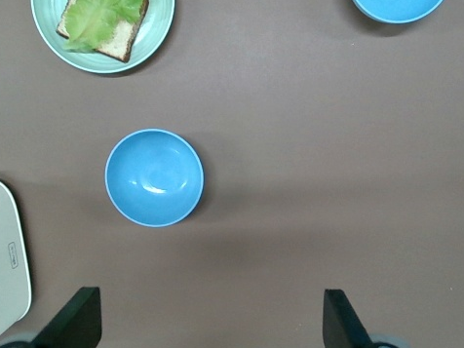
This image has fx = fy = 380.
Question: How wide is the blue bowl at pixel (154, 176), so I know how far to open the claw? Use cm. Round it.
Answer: about 14 centimetres

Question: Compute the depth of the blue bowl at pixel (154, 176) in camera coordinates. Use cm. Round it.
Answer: about 55 centimetres

